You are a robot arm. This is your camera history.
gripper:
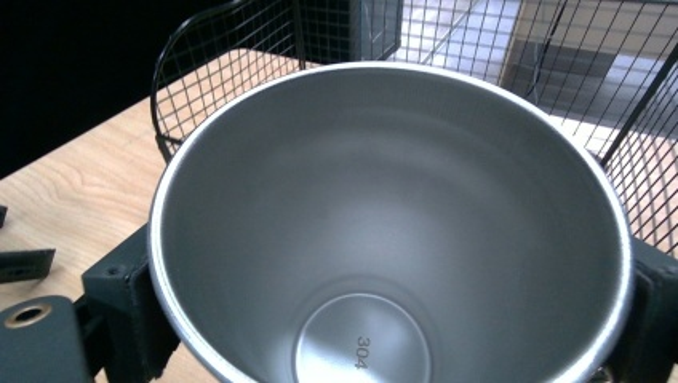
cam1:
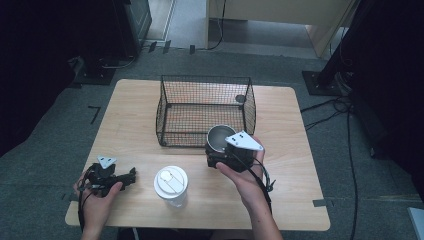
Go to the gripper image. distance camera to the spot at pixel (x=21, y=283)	28.9 cm
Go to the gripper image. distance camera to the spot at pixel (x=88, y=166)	39.5 cm
